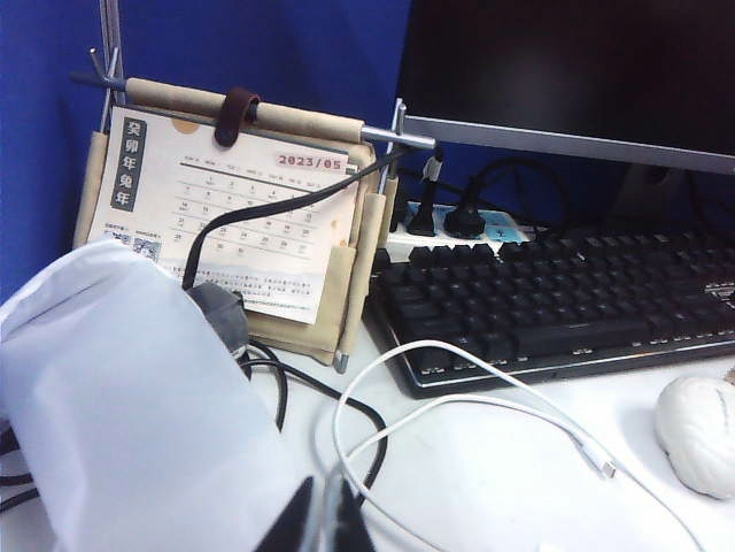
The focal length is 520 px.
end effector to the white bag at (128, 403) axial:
11.4 cm
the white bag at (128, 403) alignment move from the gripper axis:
left 10.4 cm, down 8.5 cm
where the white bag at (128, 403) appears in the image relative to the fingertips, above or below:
above
